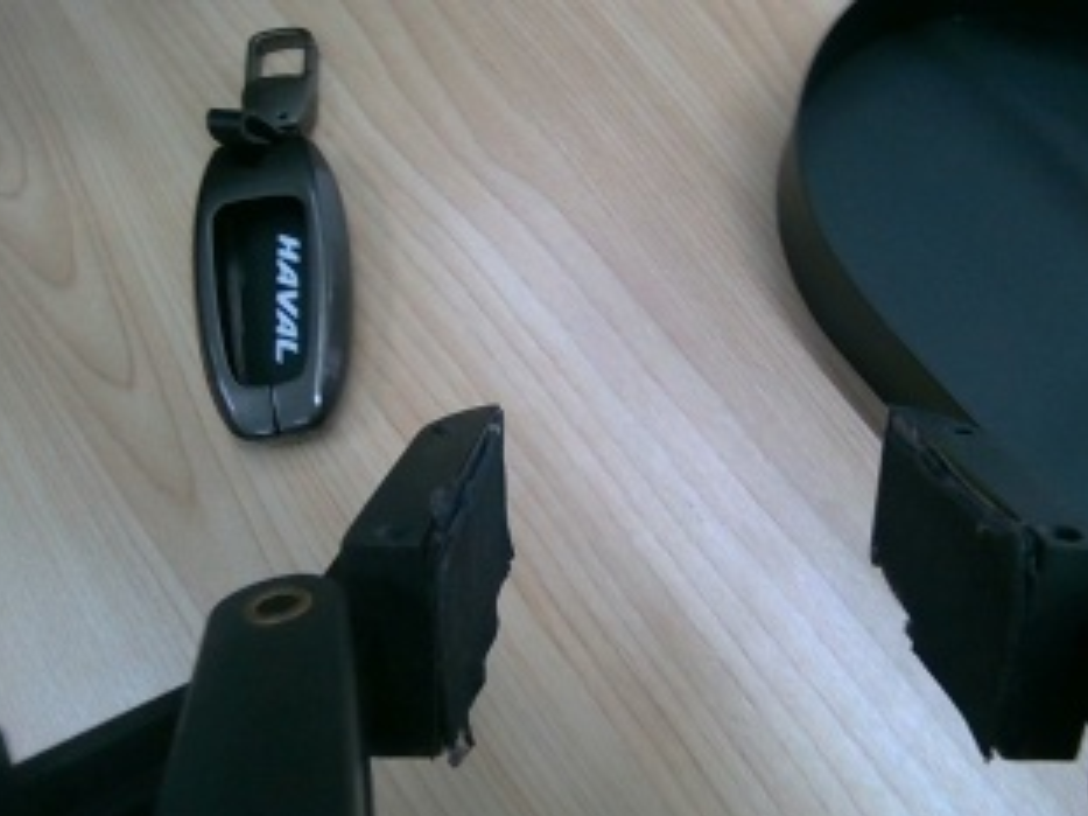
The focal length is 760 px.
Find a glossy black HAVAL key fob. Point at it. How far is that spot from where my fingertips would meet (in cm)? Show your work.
Where the fingertips would meet: at (688, 464), depth: about 11.2 cm
Glossy black HAVAL key fob: at (271, 257), depth: about 20.8 cm
Ahead = object depth - fingertip depth = 20.8 - 11.2 = 9.6 cm
Right of the fingertips: about -10.7 cm
Down from the fingertips: about -5.1 cm
Straight-line distance = sqrt(ahead^2 + right^2 + down^2) = sqrt(9.6^2 + (-10.7)^2 + (-5.1)^2) = 15.3 cm
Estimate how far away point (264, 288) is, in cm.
20.7
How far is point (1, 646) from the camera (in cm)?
18.8
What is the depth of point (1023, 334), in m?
0.218
